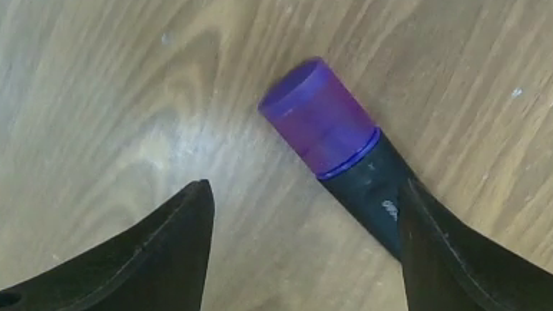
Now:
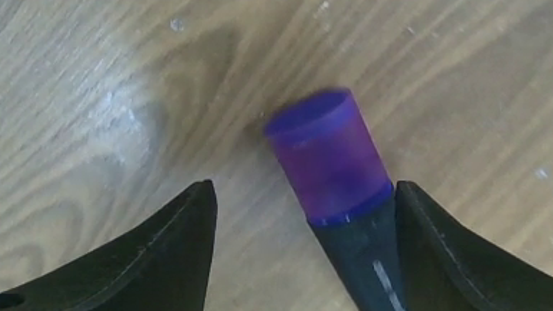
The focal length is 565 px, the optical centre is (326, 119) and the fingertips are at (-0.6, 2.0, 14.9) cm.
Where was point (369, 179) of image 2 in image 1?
[359, 131]
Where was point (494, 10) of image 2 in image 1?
out of view
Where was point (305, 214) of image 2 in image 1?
[312, 171]
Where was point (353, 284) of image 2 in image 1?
[373, 226]
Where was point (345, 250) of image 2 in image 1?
[355, 195]
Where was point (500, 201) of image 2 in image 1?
[487, 127]
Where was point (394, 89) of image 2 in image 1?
[362, 49]
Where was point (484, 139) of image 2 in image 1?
[456, 74]
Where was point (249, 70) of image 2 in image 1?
[236, 62]
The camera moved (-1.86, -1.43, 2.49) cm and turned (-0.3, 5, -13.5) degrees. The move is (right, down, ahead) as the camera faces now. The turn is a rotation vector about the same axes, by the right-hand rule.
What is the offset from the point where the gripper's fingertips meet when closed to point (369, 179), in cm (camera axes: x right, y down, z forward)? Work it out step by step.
Same point in image 1: (359, 131)
Lens distortion: small
Without the rotation = (359, 131) rotated by (0.3, -5, 13.5) degrees = (307, 130)
Parallax in x = 307 − 369 = -62 px
Pixels from centre = 307 − 326 = -19 px
Depth = (focal length × move right − pixels from centre × move ahead) / parallax = (565 × (-1.86) − (-19) × 2.49) / (-62) = (-1050.9 − (-47.31)) / (-62) = -1003.59 / (-62) = 16.2 cm
Right of the camera = (x − centre x) × depth / focal length = (369 − 326) × 16.2 / 565 = 1.2 cm
Down from the camera = (y − centre y) × depth / focal length = (179 − 119) × 16.2 / 565 = 1.7 cm
From the fingertips = (right, down, depth) − fingertips = (1.2, 1.7, 16.2) − (-0.6, 2.0, 14.9) = (1.8, -0.3, 1.3) cm
If I closed now, would that point be between the fingertips? maybe
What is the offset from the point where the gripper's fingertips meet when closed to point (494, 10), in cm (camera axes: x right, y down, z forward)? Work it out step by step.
Same point in image 1: out of view, so can't triangulate
Estimated depth ≈ 15.9 cm
Right of the camera = (x − centre x) × depth / focal length = (494 − 326) × 15.9 / 565 = 4.7 cm
Down from the camera = (y − centre y) × depth / focal length = (10 − 119) × 15.9 / 565 = -3.1 cm
From the fingertips = (right, down, depth) − fingertips = (4.7, -3.1, 15.9) − (-0.6, 2.0, 14.9) = (5.3, -5.1, 1.0) cm
If I closed now, would that point be between the fingertips? no
